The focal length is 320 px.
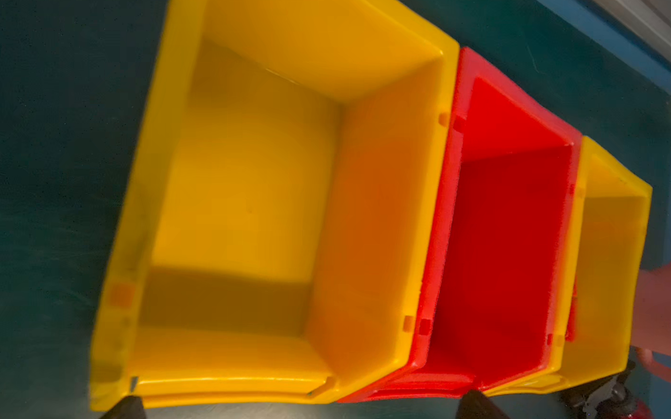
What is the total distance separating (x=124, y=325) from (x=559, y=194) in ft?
0.794

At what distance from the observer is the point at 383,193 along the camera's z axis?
0.557ft

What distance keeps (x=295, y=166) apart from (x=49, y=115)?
4.89 inches

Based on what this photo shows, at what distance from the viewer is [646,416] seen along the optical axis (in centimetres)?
42.2

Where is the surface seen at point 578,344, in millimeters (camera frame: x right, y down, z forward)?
(201, 106, 294)

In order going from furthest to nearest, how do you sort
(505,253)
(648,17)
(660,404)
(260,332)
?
(660,404) > (648,17) > (505,253) > (260,332)

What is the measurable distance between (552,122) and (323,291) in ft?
0.535

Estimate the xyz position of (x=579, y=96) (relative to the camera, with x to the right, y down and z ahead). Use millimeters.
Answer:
(265, -117, 390)

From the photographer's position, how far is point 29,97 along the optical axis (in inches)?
5.01

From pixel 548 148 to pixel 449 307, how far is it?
0.124 m

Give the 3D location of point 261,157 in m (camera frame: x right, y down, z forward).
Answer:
(-0.045, -0.028, 0.185)

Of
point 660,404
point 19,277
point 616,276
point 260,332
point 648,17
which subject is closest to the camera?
point 19,277

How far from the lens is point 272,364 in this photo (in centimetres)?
15.9

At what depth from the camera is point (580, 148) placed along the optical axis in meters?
0.222

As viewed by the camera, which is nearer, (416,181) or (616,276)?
(416,181)

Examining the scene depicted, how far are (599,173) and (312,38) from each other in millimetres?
227

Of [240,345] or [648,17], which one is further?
[648,17]

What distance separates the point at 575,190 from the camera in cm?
22.0

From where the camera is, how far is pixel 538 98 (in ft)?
1.140

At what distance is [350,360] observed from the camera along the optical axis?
16.6 cm

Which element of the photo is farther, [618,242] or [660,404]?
[660,404]

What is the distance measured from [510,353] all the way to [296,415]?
14.4 centimetres

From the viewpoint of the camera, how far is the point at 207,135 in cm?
16.8
